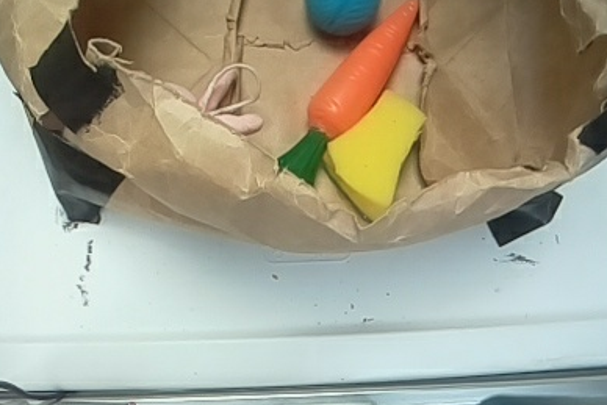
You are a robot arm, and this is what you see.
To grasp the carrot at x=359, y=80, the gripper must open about 2 centimeters.
